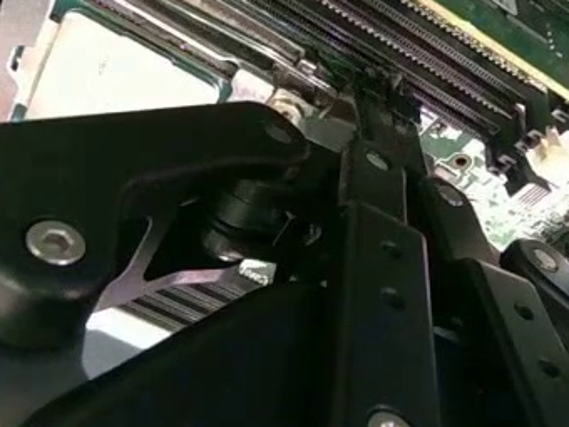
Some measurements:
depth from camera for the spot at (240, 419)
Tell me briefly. Somewhere near 70 mm.
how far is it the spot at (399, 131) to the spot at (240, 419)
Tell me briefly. Somewhere around 87 mm.
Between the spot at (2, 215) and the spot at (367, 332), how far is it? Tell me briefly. 43 mm or so.
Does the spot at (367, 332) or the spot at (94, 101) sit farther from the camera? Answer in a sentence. The spot at (94, 101) is more distant.
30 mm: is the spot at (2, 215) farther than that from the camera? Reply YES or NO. YES.
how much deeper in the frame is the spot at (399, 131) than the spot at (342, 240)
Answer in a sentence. The spot at (399, 131) sits 49 mm further back.
